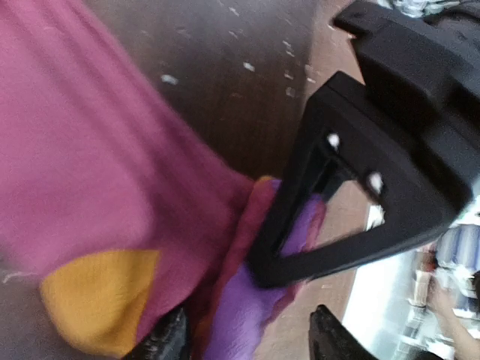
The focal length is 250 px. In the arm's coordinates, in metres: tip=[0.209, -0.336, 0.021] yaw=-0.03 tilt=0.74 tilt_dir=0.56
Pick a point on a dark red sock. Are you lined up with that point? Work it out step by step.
Dark red sock: at (97, 165)
Spot straight below the gripper: (249, 318)
Error right in the picture ≈ -0.051 m
Error up in the picture ≈ 0.061 m
Picture right, in the arm's axes = (cos(yaw), sin(yaw)) = (cos(-0.03), sin(-0.03)) = (1.000, -0.030)
Picture up, in the arm's axes = (-sin(yaw), cos(yaw)) = (0.030, 1.000)
Move = error right * picture right + error up * picture up = -0.051 * (1.000, -0.030) + 0.061 * (0.030, 1.000) = (-0.049, 0.063) m
New position = tip + move = (0.209, -0.336) + (-0.049, 0.063) = (0.160, -0.273) m
Distance to move = sqrt((-0.049)^2 + 0.063^2) = 0.080 m
Lined up (within 0.02 m)? 0.080 >= 0.02, so no
